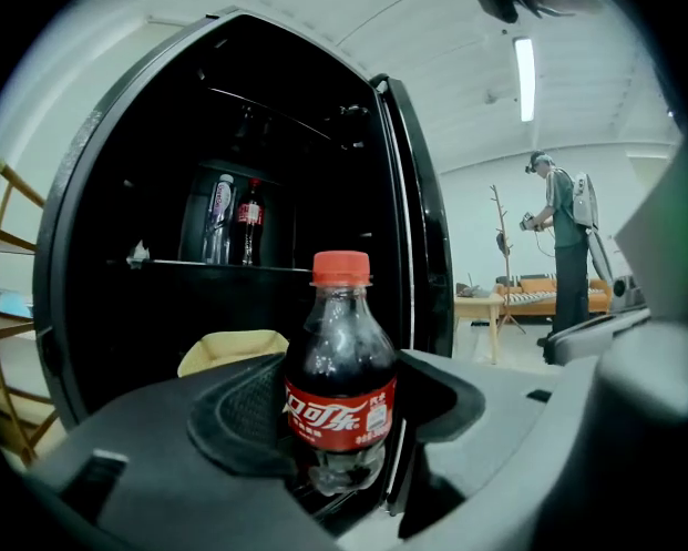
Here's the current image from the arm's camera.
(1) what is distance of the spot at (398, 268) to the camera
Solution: I'd estimate 0.235 metres.
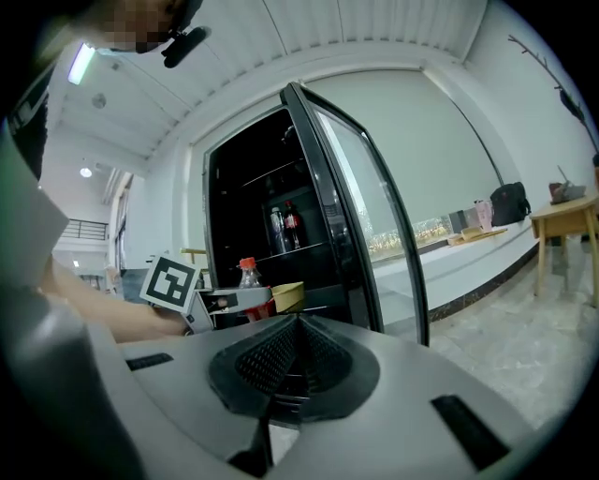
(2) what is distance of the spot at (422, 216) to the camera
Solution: I'd estimate 0.819 metres.
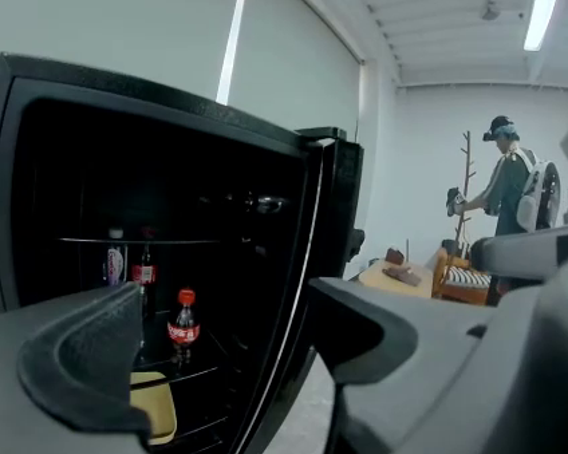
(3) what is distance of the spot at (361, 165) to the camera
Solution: I'd estimate 0.276 metres.
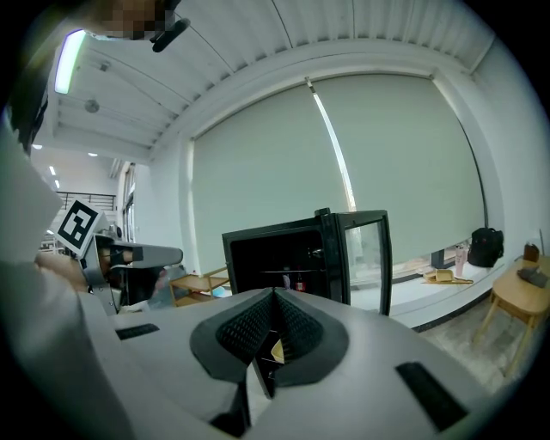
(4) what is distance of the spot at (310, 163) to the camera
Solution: I'd estimate 1.030 metres.
